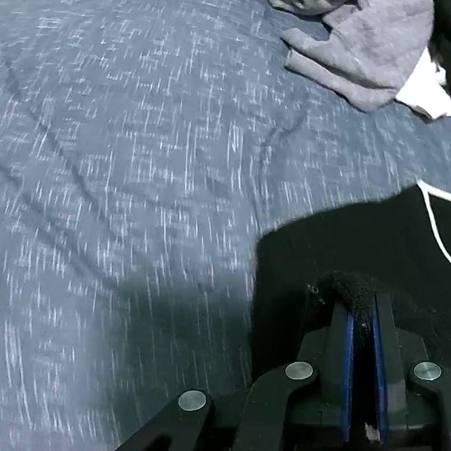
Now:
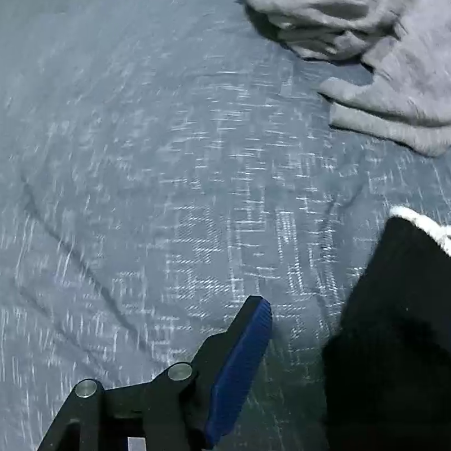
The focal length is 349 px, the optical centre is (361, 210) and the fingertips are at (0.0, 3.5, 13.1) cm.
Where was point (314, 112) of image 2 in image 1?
[273, 53]
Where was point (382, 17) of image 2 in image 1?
out of view
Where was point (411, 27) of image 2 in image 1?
[373, 1]
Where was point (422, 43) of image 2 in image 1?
[378, 17]
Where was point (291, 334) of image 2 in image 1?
[227, 223]
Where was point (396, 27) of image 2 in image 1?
out of view
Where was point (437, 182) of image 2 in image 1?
[363, 132]
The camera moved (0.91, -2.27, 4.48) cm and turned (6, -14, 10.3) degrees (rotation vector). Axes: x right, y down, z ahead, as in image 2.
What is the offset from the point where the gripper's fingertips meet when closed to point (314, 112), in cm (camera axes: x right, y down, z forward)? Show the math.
In image 1: (273, 53)
Lens distortion: too large to triangulate
Depth by eye ≈ 25.3 cm
Right of the camera ≈ -3.6 cm
Down from the camera ≈ -7.4 cm
Offset = (right, down, depth) - fingertips = (-3.6, -7.4, 25.3) - (0.0, 3.5, 13.1) = (-3.6, -10.9, 12.2) cm
Would the fingertips close on that exact spot? no
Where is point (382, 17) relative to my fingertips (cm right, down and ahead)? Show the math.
In image 1: out of view, so can't triangulate
Depth by eye ≈ 27.3 cm
Right of the camera ≈ 1.9 cm
Down from the camera ≈ -16.9 cm
Offset = (right, down, depth) - fingertips = (1.9, -16.9, 27.3) - (0.0, 3.5, 13.1) = (1.9, -20.4, 14.2) cm
Would the fingertips close on that exact spot? no
